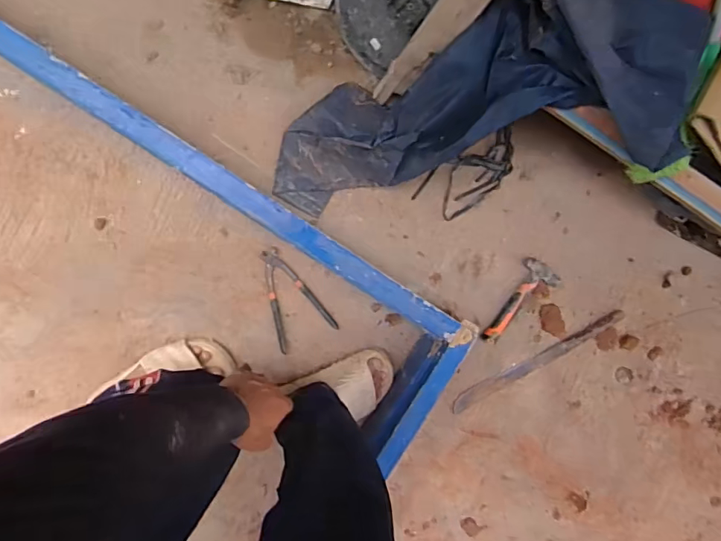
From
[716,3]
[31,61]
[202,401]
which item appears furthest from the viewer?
[31,61]

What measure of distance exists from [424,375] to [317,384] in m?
0.213

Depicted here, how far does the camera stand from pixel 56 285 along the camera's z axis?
0.982m

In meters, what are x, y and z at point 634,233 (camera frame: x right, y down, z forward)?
(0.614, -0.082, 1.138)

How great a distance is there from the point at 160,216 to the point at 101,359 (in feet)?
1.034

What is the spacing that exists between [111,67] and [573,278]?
3.455 ft

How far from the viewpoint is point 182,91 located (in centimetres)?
96.8

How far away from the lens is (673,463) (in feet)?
4.163

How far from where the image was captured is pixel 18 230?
95.8 centimetres

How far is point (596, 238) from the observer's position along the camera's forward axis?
1.127 metres

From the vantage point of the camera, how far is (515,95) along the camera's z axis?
81.0 cm

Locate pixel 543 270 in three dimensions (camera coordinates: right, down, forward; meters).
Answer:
(0.400, 0.001, 1.104)

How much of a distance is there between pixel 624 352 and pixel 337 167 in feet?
2.624

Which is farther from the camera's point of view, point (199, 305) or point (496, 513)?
point (496, 513)

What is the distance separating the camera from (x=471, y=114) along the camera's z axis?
0.890m

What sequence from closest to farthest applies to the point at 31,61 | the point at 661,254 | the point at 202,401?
the point at 202,401 → the point at 31,61 → the point at 661,254

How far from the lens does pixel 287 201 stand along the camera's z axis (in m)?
1.017

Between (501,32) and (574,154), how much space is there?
37.2 cm

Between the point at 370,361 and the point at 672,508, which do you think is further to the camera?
the point at 672,508

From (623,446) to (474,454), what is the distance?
401 mm

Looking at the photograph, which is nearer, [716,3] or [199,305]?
[716,3]

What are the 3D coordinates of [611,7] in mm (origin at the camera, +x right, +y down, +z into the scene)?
(357, -376, 725)

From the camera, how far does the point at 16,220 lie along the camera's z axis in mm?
955
